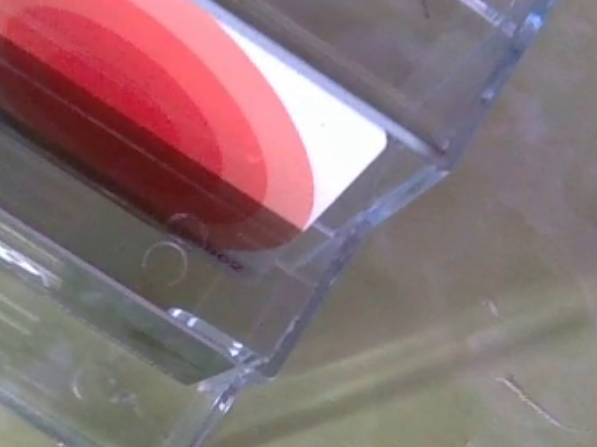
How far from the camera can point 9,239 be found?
12.8cm

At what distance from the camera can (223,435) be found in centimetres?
13.1

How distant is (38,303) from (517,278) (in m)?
0.095

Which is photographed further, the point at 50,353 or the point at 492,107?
the point at 492,107

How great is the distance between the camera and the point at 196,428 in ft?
0.426

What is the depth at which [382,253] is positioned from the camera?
0.459 feet

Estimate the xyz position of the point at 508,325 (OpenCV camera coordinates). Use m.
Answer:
(0.043, 0.021, 0.143)

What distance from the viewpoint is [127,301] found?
0.427ft

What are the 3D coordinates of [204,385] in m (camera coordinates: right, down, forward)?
(-0.018, 0.031, 0.131)

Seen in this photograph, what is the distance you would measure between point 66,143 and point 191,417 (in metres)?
0.055

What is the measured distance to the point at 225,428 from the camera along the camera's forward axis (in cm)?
13.1

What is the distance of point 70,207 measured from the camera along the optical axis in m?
0.129

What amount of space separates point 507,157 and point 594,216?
0.023 meters

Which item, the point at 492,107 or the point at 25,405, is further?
the point at 492,107

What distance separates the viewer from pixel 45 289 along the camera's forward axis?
0.128 meters

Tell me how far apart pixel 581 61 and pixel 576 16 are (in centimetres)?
1.0

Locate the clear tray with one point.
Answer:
[155, 430]
